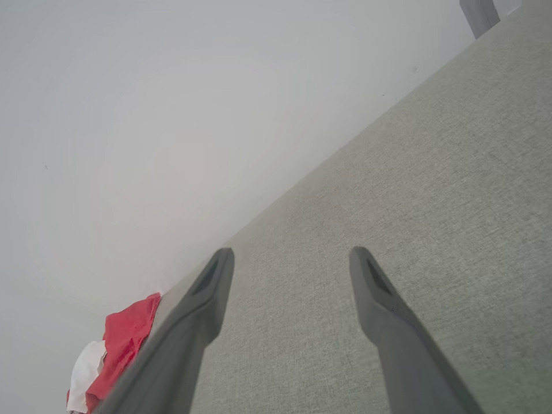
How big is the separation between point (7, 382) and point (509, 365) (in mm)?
1257

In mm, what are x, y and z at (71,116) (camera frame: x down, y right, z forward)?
(-176, -397, 550)

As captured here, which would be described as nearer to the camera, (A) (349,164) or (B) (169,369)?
(B) (169,369)

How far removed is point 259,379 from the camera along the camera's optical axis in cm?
24.4

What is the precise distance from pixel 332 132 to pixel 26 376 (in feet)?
3.876

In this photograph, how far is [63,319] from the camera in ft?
2.925

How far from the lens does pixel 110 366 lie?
0.474 meters

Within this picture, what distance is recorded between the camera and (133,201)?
66.2 centimetres

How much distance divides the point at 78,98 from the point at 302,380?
603 millimetres

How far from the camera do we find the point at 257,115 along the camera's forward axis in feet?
1.822

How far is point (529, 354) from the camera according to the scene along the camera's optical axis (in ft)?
0.427

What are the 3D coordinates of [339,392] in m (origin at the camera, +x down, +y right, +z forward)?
(0.124, 0.042, 0.187)

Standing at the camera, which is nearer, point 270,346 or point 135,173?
point 270,346

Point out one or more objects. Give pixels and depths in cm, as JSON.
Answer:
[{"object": "garment", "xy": [117, 340], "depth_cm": 51.6}]

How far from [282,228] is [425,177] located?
0.186 metres

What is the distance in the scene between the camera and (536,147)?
7.23 inches

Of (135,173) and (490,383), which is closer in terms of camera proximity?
(490,383)

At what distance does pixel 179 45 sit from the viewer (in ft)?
1.588
